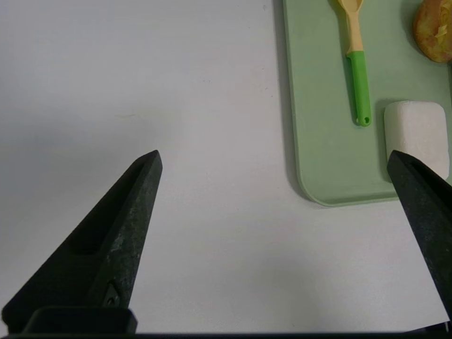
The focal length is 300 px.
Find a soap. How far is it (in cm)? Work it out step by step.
Location: (414, 118)
Endpoints: (385, 143), (447, 138)
Size in the image = sqrt((447 - 385)^2 + (143 - 138)^2) = 62 px
Physical size: about 6.4 cm
Distance from the camera = focal length * physical size / size in the image = 300 * 6.4 / 62 = 31.0 cm
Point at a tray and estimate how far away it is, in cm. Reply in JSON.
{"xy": [341, 149], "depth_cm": 31.1}
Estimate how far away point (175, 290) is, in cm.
26.2
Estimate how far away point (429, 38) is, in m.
0.327
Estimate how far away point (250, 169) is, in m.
0.287
